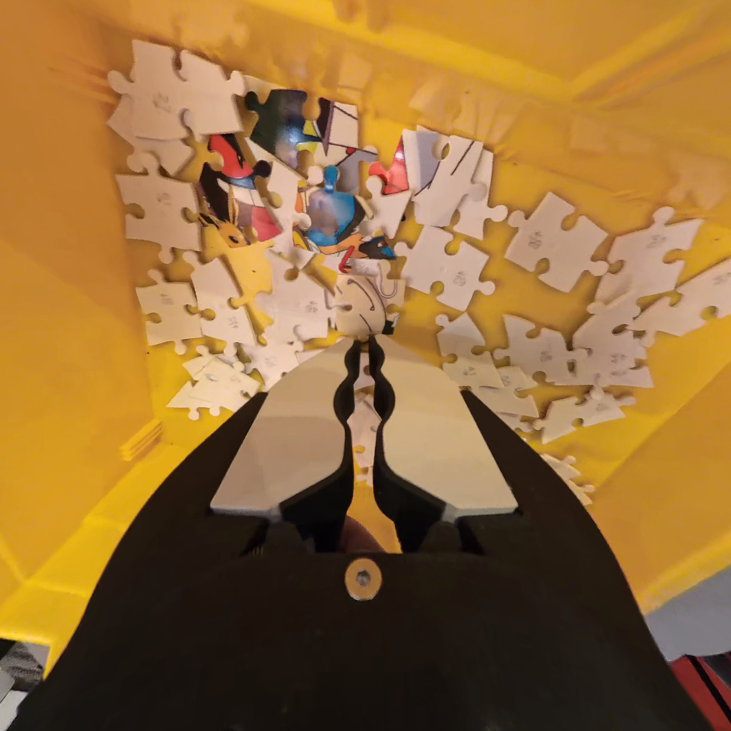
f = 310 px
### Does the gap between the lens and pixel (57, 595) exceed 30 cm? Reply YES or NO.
NO

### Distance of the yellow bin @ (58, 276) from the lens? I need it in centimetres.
About 10.5 cm

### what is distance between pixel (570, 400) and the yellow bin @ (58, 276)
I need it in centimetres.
About 21.3 cm

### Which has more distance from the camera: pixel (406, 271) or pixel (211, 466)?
Pixel (406, 271)

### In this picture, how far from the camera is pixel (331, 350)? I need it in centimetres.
About 11.5 cm

